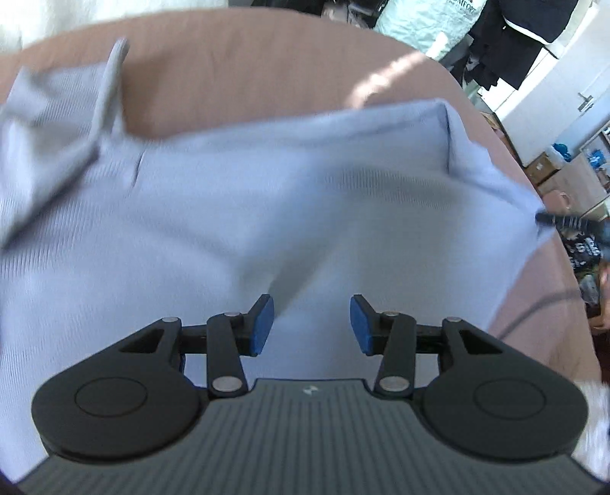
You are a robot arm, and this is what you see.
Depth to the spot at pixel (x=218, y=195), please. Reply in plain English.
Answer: 19.0 centimetres.
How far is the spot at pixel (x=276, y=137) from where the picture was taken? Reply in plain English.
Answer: The camera is 22.6 centimetres from the spot at pixel (x=276, y=137).
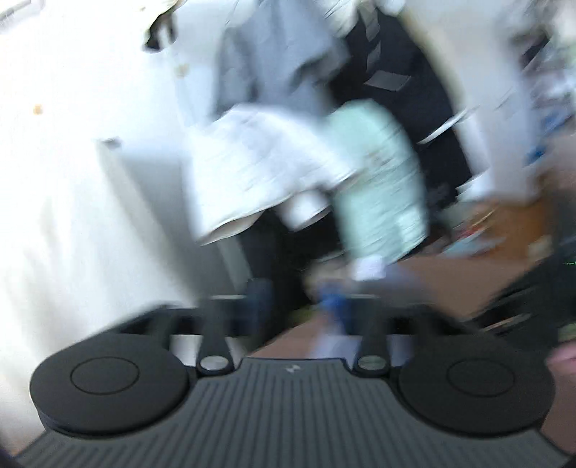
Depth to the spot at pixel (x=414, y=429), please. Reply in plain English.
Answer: 3.9 centimetres.
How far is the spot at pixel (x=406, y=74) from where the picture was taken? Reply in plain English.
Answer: The camera is 99.7 centimetres from the spot at pixel (x=406, y=74).
